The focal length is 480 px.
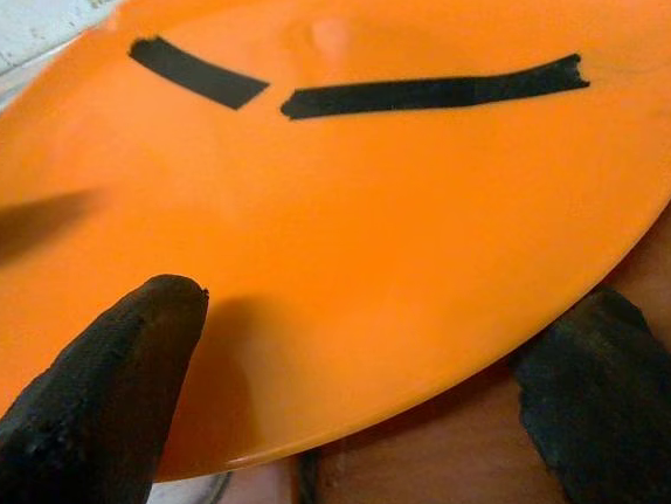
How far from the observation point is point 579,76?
0.408ft

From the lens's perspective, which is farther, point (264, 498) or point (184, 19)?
point (184, 19)

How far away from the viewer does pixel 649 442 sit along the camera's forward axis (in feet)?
0.21

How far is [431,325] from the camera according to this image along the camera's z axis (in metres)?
0.09

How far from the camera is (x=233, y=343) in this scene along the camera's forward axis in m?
0.10

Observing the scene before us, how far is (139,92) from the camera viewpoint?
0.19 m

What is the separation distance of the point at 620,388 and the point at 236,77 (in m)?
0.16

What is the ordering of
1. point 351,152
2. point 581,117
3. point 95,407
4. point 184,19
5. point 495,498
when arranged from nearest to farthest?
point 95,407 < point 495,498 < point 581,117 < point 351,152 < point 184,19

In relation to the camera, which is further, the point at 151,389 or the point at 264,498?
the point at 264,498

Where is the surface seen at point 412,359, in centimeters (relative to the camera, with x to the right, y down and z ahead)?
(1.4, 2.0, 9.0)

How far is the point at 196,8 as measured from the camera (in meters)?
0.21

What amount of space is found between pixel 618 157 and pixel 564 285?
0.04 metres

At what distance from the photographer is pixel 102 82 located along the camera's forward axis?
0.20 meters

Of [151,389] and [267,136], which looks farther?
[267,136]

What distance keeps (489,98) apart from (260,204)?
0.234 ft

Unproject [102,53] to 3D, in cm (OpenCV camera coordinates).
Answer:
(-10.6, -9.0, 20.8)

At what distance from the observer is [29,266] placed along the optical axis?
0.484 ft

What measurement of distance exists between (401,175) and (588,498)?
81mm

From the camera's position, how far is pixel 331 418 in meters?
0.09

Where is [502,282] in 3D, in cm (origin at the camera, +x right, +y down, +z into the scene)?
(3.2, 0.6, 9.3)

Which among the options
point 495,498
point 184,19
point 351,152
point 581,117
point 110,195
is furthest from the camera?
point 184,19

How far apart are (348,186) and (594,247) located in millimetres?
62

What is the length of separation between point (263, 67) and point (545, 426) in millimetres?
155
